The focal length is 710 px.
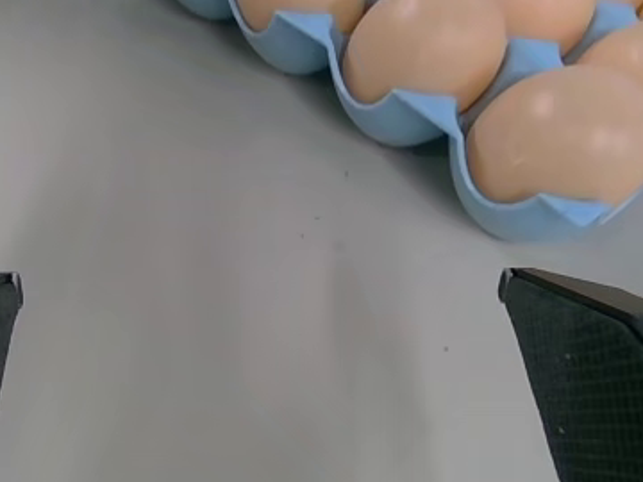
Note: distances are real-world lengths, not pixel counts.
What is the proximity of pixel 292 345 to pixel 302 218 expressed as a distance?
0.149ft

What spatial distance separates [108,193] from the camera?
0.655 ft

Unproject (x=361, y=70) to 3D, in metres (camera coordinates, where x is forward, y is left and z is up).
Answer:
(0.218, -0.012, 0.052)

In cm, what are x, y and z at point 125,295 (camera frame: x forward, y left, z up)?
(17.5, 5.0, -1.4)

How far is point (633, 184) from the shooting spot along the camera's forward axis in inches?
7.93

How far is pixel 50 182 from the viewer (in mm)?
199

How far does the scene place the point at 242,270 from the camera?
187 millimetres

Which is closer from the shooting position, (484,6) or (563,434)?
(563,434)

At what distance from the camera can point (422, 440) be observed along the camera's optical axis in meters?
0.159

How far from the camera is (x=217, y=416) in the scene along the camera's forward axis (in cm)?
15.6

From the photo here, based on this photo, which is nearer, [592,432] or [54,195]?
[592,432]

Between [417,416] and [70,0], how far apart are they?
216 mm

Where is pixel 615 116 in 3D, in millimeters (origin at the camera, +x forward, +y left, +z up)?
(191, -75, 32)

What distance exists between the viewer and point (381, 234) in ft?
0.670

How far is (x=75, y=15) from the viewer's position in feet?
0.883

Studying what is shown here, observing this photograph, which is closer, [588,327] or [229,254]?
[588,327]

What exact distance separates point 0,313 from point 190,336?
80 millimetres

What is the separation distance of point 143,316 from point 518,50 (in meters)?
0.142

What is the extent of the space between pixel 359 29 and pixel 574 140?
7.2cm

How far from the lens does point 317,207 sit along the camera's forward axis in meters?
0.209

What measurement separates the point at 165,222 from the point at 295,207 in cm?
3.8
